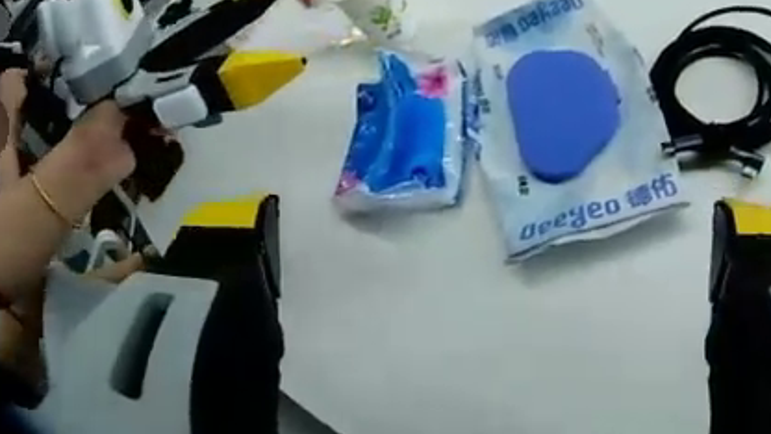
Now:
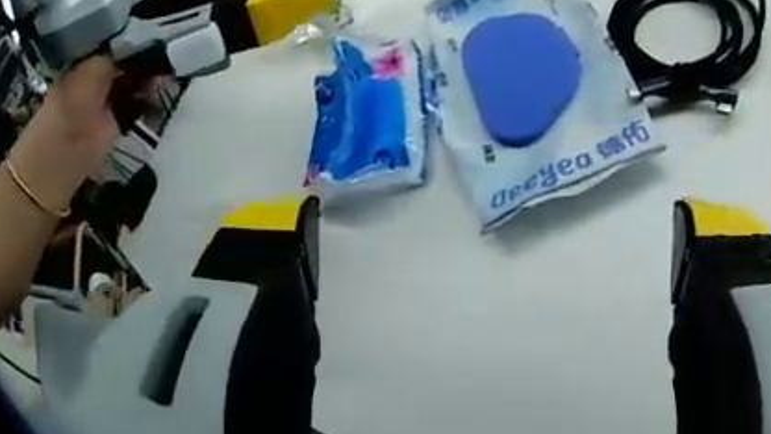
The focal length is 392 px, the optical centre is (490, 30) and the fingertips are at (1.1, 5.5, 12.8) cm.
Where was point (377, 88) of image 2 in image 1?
[420, 105]
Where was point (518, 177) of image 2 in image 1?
[548, 212]
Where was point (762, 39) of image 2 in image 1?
out of view
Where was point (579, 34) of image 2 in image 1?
[622, 79]
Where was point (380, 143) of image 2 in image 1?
[418, 161]
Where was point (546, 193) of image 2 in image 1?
[574, 233]
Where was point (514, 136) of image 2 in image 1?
[549, 172]
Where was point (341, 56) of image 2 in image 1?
[387, 69]
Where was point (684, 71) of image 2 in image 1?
[717, 131]
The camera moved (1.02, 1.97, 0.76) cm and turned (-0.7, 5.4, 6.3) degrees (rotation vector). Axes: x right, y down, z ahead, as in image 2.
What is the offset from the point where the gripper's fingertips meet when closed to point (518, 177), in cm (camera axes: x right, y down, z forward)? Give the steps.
Same point in image 1: (548, 212)
Lens distortion: too large to triangulate
Depth ≈ 20.2 cm
Right of the camera ≈ 1.5 cm
Down from the camera ≈ 8.0 cm
Offset = (right, down, depth) - fingertips = (1.5, 8.0, 20.2) - (1.1, 5.5, 12.8) = (0.4, 2.5, 7.4) cm
Is that point where the fingertips would close? no
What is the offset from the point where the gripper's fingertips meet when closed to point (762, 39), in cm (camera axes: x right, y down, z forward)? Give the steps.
Same point in image 1: out of view, so can't triangulate
Depth ≈ 21.0 cm
Right of the camera ≈ 17.7 cm
Down from the camera ≈ 0.6 cm
Offset = (right, down, depth) - fingertips = (17.7, 0.6, 21.0) - (1.1, 5.5, 12.8) = (16.6, -4.9, 8.2) cm
Is that point where the fingertips would close? no
